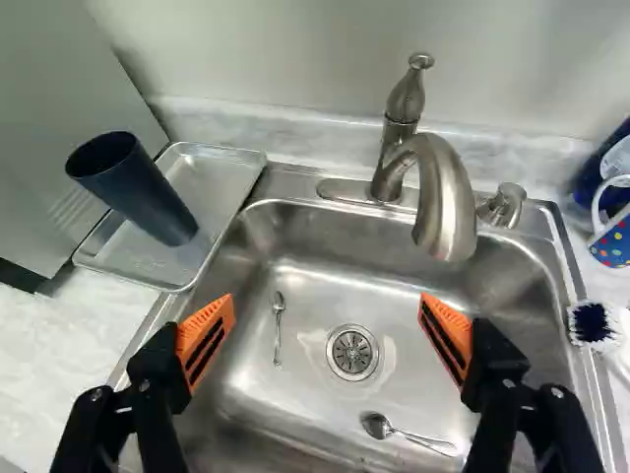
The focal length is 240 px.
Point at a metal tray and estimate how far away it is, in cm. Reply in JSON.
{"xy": [128, 269], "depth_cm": 39.1}
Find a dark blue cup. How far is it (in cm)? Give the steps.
Location: (144, 191)
Edge pixels: (119, 212), (156, 165)
Size in pixels = √((156 − 119)² + (212 − 165)²) = 60 px
True size ≈ 8.1 cm
Distance from the camera = focal length × true size ÷ size in pixels = 240 × 8.1 ÷ 60 = 32.4 cm
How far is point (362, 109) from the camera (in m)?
0.431
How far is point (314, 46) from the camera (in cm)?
36.6
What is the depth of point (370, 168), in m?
0.491
